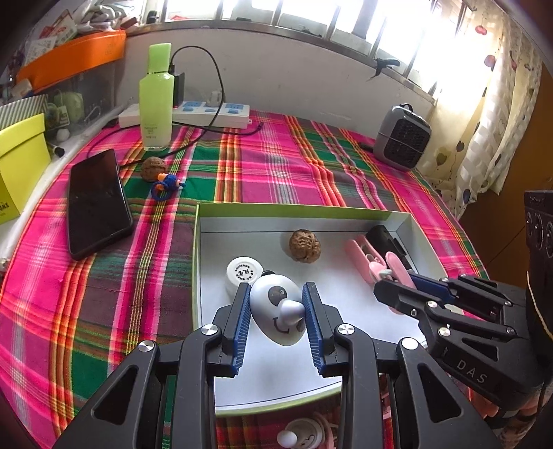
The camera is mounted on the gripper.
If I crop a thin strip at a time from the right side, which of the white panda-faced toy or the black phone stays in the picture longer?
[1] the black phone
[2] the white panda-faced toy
[1]
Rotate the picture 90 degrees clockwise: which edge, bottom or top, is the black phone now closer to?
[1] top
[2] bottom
[1]
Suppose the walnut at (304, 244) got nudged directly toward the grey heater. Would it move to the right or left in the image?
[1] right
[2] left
[1]
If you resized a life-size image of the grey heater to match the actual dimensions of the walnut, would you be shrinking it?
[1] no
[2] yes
[2]
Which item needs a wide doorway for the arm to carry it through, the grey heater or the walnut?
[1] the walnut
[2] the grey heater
[2]
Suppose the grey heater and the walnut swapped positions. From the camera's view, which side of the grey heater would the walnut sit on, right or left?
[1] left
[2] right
[2]
